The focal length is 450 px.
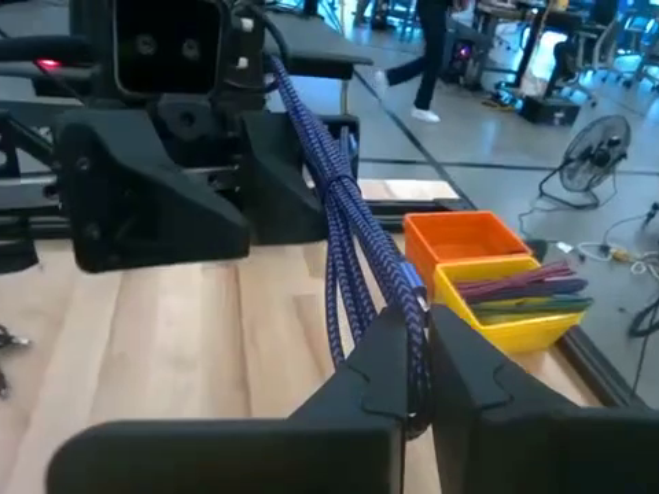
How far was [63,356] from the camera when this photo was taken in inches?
18.18

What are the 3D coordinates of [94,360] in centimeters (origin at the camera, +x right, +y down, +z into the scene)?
(-23.2, 11.3, 46.1)

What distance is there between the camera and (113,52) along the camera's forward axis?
18.9cm

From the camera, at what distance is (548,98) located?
4.237 metres

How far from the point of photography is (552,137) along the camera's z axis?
154.22 inches

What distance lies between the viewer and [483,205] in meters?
2.709

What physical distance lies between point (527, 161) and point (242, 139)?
3.640 meters

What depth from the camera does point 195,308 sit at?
1.758ft

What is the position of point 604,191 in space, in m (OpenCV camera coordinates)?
(2.034, -0.411, 3.104)

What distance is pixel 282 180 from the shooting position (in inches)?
6.52

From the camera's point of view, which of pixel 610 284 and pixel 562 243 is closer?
pixel 610 284

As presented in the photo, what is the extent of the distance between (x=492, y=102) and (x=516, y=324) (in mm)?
4660

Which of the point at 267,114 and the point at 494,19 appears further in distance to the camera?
the point at 494,19

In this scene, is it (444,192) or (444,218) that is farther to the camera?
(444,192)

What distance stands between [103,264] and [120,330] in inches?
14.42

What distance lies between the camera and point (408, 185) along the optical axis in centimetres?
86.1

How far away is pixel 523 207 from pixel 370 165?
1.030 m
